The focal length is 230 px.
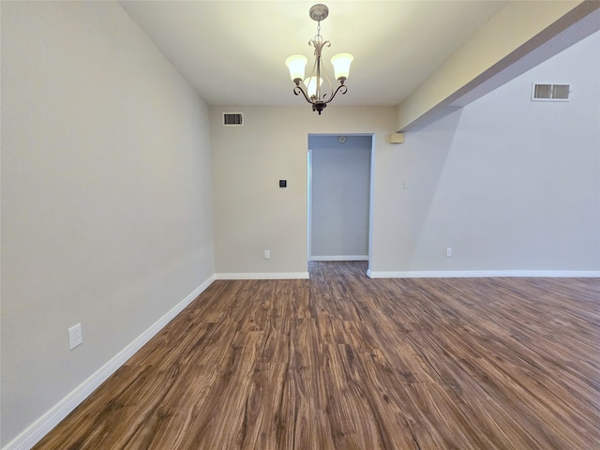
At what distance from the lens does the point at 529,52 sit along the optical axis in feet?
5.01

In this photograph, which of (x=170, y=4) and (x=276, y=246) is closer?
(x=170, y=4)

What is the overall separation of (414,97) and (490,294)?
8.94ft

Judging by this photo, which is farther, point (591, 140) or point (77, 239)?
point (591, 140)

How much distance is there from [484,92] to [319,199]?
285 centimetres

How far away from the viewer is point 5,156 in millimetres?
979

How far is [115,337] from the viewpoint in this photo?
5.31 ft

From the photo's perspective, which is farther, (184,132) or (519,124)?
(519,124)

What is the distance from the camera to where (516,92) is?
11.1ft

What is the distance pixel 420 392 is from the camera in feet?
4.68

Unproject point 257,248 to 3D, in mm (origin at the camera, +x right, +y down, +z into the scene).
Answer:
(-676, 379, 3596)

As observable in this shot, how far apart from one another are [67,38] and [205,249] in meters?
2.41

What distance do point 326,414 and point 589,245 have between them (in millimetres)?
4941

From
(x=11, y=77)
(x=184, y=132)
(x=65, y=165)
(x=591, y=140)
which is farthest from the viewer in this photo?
(x=591, y=140)

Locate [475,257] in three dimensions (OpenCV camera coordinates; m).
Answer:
(2.81, 0.52, 3.62)

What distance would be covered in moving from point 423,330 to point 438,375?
23.5 inches

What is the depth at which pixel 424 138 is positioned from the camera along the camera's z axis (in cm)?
349

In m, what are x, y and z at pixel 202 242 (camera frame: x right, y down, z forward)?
(-1.34, 0.24, 3.11)

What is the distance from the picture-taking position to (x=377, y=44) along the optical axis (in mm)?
2043

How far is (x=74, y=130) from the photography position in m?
1.30

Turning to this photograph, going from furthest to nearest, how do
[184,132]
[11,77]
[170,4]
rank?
[184,132] → [170,4] → [11,77]

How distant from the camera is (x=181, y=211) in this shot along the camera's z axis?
2.53m

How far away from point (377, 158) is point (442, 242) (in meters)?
1.69
